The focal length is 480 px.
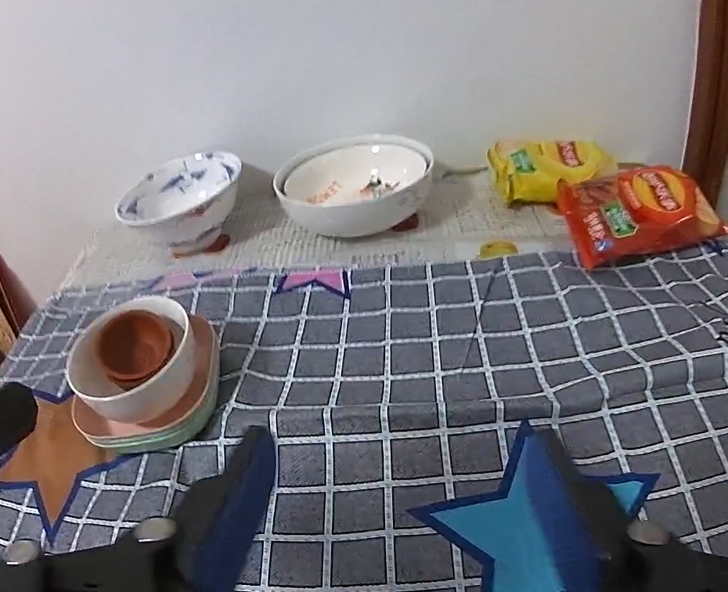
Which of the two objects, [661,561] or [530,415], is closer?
[661,561]

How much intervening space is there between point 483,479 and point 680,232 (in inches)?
13.89

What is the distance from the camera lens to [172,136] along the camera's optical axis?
655 millimetres

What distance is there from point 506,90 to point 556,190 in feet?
0.567

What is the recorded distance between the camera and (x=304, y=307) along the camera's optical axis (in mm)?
486

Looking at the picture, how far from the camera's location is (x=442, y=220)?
0.579 meters

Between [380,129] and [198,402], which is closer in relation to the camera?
[198,402]

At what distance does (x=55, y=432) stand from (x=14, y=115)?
564 millimetres

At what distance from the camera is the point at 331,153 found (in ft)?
2.125

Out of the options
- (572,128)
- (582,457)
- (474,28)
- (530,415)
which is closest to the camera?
(582,457)

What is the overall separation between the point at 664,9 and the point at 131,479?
33.91 inches

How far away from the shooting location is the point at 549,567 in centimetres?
25.5

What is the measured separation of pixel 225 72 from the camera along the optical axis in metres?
0.601

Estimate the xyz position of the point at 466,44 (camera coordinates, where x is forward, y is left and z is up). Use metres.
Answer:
(0.574, -0.131, 0.339)

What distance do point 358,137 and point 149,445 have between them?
1.587 feet

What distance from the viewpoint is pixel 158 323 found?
0.404m

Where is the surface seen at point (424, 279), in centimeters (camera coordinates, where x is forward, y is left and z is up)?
(49.0, -6.2, 1.7)

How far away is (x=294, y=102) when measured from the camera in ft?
2.065

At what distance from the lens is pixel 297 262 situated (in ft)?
1.818

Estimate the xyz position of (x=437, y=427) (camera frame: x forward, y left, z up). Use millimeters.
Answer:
(349, -54, -99)

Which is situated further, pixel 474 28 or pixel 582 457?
pixel 474 28

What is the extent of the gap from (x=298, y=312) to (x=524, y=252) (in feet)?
0.812

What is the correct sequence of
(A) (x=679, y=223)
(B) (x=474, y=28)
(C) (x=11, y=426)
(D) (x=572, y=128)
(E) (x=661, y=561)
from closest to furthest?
1. (E) (x=661, y=561)
2. (C) (x=11, y=426)
3. (A) (x=679, y=223)
4. (B) (x=474, y=28)
5. (D) (x=572, y=128)
